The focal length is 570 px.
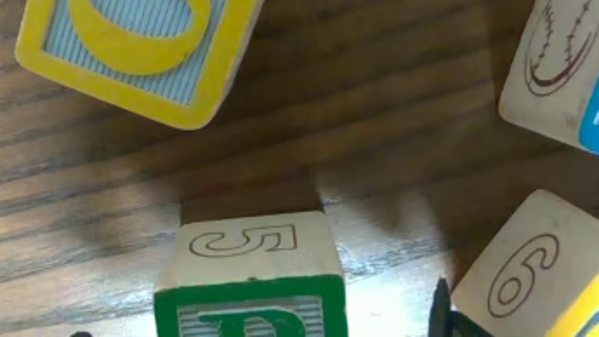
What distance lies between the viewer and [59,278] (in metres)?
0.116

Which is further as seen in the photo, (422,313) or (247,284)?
(422,313)

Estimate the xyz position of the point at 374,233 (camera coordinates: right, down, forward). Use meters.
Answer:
(0.015, 0.013, 0.118)

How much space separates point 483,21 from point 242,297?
69mm

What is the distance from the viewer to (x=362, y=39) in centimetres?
10.9

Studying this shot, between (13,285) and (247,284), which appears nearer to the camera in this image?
(247,284)

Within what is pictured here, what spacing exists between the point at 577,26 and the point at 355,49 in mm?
37

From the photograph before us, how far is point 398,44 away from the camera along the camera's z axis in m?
0.109

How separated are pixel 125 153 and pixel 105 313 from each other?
1.41 inches

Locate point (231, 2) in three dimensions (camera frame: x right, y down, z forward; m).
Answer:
(-0.009, -0.022, 0.076)

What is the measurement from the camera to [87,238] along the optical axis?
114mm

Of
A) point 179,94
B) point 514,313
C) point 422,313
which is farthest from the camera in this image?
point 422,313

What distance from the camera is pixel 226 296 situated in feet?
0.281

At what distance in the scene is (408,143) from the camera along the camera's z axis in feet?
0.374

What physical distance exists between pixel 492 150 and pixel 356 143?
27 millimetres

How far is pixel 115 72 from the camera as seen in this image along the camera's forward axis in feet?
0.252

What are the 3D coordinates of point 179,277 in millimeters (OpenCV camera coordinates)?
(-19, 17, 88)

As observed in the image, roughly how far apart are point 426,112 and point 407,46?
13mm

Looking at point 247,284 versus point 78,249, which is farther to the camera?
point 78,249

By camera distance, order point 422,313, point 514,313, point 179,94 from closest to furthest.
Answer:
point 179,94, point 514,313, point 422,313

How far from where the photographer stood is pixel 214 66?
7.8 cm

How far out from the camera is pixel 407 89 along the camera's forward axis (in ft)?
0.366

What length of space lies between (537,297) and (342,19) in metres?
0.060
